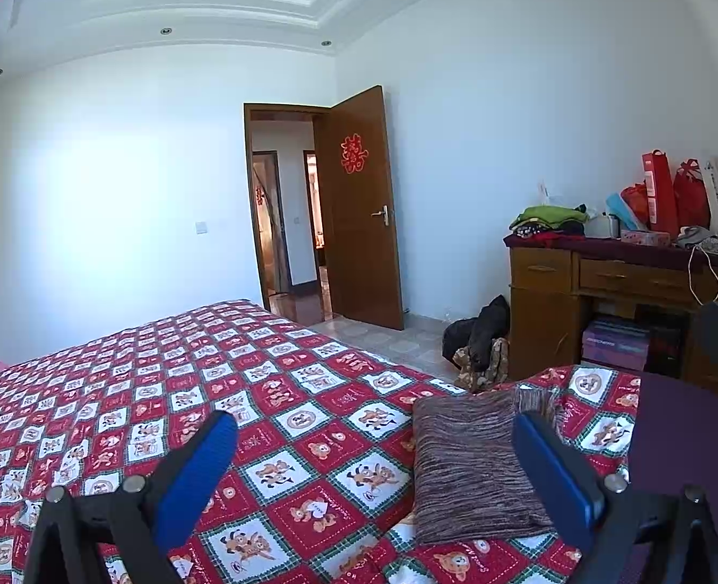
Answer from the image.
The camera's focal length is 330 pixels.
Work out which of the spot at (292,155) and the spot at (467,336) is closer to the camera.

The spot at (467,336)

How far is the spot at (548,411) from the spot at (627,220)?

Approx. 1.25 m

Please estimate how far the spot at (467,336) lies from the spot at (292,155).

Approx. 3.41 m

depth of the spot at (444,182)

Approx. 2.05 m

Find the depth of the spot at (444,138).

Approx. 1.97 m

